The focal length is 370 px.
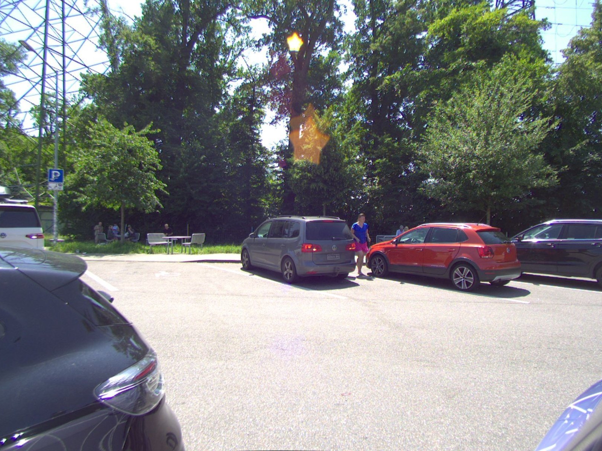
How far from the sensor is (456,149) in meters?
16.9

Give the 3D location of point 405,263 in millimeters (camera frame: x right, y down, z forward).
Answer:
(2667, 926, 9734)

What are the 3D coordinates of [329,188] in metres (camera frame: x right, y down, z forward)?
(1.36, -1.73, 17.93)

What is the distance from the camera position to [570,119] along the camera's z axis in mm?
21656

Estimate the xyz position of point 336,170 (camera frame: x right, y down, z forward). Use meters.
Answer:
(1.71, -2.57, 18.23)

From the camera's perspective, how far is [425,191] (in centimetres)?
2014

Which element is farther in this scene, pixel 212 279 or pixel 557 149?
pixel 557 149

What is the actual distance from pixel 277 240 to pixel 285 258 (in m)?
0.51

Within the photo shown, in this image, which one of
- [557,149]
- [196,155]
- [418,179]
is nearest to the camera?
[557,149]

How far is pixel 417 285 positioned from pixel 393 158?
17938mm

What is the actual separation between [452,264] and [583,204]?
16.5 m

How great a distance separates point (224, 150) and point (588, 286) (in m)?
23.4

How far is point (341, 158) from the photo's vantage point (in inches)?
712

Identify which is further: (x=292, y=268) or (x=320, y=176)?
(x=320, y=176)

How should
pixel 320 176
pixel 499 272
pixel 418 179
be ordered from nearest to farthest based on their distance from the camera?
pixel 499 272 < pixel 320 176 < pixel 418 179

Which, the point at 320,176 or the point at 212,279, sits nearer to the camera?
the point at 212,279

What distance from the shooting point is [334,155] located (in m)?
18.2

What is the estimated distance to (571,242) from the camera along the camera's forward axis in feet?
30.9

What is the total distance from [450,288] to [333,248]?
2733mm

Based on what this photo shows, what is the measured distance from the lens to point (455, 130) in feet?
67.6

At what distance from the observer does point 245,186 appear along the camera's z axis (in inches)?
1074

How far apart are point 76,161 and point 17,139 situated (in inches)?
1743

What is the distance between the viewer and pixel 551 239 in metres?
9.75
